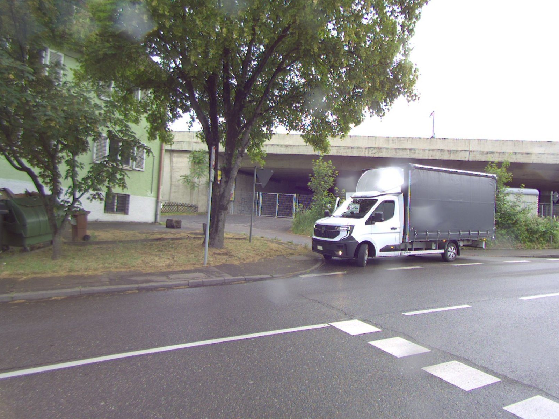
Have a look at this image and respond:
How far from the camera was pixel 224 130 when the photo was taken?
433 inches

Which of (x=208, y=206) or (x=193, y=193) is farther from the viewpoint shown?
(x=193, y=193)

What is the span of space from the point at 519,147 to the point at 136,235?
2974 centimetres

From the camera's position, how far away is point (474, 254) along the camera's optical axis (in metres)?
14.2

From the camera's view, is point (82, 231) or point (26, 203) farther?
point (82, 231)

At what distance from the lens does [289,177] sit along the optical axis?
155 ft

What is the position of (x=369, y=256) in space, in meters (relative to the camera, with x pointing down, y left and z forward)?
(1.62, -3.23, 12.22)

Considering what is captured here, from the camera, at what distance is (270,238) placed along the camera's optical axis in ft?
47.9

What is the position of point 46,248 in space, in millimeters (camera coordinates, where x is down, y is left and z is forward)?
(1024, 6397, 9571)

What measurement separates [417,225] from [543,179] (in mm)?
28191

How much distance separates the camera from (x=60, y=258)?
8.73 metres

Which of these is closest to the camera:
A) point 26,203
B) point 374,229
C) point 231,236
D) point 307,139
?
point 26,203

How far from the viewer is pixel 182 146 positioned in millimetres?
32375

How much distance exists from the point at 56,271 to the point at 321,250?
7.06 meters

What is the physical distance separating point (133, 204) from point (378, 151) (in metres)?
20.5

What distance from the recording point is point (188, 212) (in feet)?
93.5

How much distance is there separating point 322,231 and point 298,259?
3.75 feet

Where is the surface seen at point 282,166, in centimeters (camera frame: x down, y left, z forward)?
(-409, -31, 3438)

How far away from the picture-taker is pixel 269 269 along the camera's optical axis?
29.6ft

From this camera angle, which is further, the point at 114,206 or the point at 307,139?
the point at 114,206

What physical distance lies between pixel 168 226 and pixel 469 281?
12158 millimetres

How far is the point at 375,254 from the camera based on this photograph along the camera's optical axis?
1096cm

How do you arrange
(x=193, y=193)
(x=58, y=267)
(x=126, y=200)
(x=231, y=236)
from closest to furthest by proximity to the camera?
(x=58, y=267) < (x=231, y=236) < (x=126, y=200) < (x=193, y=193)
